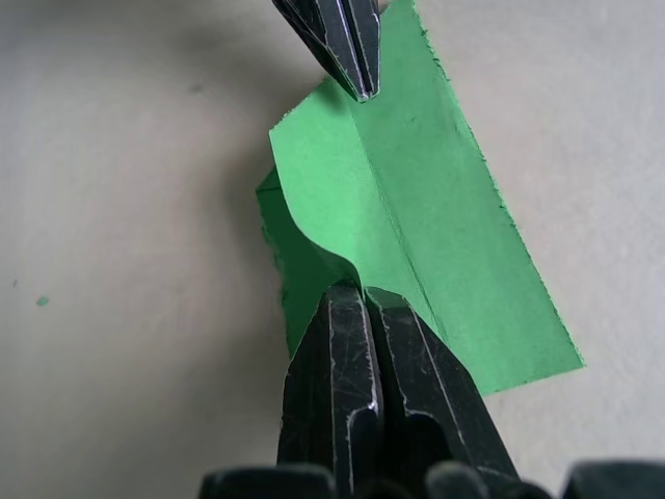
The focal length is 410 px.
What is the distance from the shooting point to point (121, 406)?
0.357ft

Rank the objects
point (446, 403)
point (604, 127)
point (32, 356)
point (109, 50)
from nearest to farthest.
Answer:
point (446, 403) < point (32, 356) < point (604, 127) < point (109, 50)

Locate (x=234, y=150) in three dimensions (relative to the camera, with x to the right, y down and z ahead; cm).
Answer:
(-3.5, -3.4, 14.3)

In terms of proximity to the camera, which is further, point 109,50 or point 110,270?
point 109,50

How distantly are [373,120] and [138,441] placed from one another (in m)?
0.118

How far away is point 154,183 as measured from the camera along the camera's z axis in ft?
0.456

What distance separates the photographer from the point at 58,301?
121 mm

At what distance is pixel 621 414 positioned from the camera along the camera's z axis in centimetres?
10.0

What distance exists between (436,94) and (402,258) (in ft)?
0.205

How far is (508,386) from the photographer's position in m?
0.102

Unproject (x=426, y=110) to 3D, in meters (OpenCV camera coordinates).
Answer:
(0.031, -0.046, 0.137)

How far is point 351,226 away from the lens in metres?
0.119

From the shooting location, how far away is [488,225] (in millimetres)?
118

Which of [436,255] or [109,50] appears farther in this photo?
[109,50]

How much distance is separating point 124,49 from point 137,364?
0.129 meters

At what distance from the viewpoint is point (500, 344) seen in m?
0.105

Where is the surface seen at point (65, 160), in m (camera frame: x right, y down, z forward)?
(-0.096, -0.031, 0.143)

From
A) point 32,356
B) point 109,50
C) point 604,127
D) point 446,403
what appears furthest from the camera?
point 109,50

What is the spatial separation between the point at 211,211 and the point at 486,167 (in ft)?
0.296

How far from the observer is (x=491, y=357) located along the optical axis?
10.4 cm

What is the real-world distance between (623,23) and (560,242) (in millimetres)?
99

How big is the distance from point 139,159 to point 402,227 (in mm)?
96
